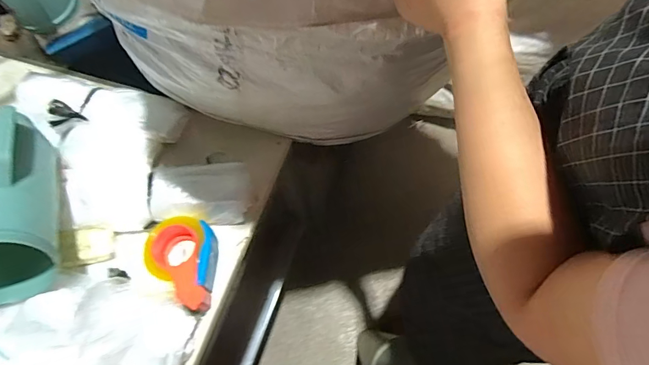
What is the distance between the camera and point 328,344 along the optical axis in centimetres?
127.6

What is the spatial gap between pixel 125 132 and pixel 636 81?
86.8 centimetres

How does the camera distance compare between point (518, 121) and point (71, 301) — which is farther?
point (71, 301)

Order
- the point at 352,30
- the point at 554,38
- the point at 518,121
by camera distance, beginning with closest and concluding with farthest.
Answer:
the point at 518,121
the point at 352,30
the point at 554,38

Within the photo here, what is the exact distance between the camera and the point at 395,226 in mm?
1509

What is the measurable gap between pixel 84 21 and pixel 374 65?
905mm

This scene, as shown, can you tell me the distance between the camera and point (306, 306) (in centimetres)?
132.5

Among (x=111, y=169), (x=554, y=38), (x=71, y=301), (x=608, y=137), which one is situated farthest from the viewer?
(x=554, y=38)

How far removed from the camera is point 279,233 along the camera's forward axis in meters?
1.404

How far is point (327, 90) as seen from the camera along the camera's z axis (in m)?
0.561

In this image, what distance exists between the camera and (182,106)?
2.835 feet

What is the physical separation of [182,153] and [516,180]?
721mm

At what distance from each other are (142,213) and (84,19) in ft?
1.969

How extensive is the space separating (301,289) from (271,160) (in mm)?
656

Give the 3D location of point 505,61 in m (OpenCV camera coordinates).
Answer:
(0.129, -0.086, 0.292)

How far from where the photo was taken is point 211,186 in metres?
0.765

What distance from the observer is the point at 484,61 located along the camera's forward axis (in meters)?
0.295

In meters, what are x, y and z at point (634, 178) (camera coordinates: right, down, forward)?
(0.152, -0.002, 0.201)

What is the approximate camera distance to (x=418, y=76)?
609 mm

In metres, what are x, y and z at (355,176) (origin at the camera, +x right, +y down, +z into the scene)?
(0.116, -0.022, 1.530)

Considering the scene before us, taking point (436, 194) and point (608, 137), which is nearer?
point (608, 137)

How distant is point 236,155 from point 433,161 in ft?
3.110

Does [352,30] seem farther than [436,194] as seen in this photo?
No
